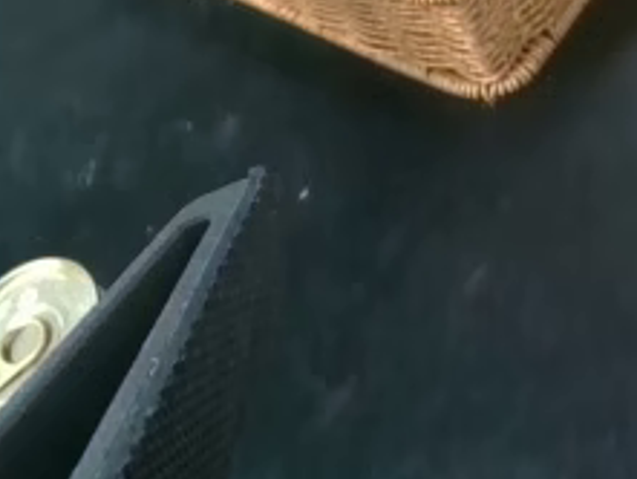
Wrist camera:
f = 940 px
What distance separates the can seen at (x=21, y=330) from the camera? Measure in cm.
40 cm.

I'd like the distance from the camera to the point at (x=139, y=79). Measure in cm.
50 cm.

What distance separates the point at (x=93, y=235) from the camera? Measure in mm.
459 mm.

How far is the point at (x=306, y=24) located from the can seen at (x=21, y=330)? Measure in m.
0.18 m.

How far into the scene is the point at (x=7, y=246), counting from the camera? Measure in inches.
19 in.

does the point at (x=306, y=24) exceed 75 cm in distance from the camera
No.

